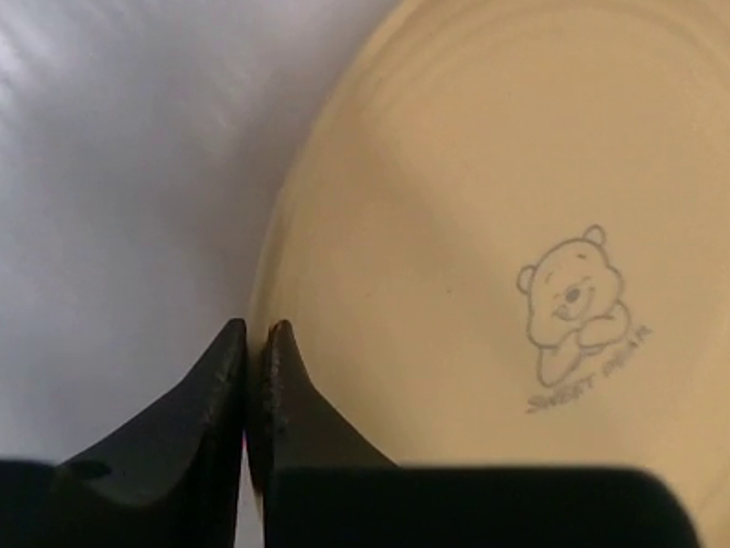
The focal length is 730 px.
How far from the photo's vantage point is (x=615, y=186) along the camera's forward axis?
0.20 meters

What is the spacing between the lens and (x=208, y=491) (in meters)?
0.07

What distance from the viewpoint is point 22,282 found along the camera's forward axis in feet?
0.52

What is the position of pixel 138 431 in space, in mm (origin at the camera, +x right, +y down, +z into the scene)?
(-28, 19, 86)

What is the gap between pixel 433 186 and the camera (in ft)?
0.56

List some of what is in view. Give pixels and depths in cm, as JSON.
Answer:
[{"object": "tan plate", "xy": [580, 173], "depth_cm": 19.2}]

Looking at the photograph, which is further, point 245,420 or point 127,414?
point 127,414

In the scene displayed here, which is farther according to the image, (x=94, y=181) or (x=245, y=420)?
(x=94, y=181)

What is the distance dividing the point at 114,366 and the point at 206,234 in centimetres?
3.9

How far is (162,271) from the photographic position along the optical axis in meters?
0.17

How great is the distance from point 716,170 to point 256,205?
0.425ft

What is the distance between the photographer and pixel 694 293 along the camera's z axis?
0.22 m

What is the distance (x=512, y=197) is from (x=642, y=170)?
4.2 cm

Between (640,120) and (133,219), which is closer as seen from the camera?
(133,219)

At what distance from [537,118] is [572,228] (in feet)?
0.11

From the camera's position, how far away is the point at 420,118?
0.16 metres

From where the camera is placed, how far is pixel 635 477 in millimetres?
37

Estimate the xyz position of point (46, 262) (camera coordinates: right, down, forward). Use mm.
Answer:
(-73, -3, 159)
